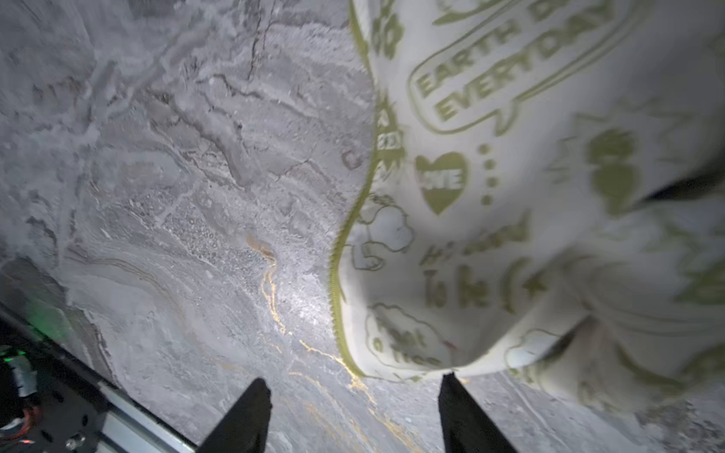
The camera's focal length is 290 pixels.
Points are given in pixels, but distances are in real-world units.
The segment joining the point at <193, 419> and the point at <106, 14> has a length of 32.3 centimetres.
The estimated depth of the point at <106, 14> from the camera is 23.8 centimetres.
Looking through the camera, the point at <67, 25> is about 24.7 centimetres away.
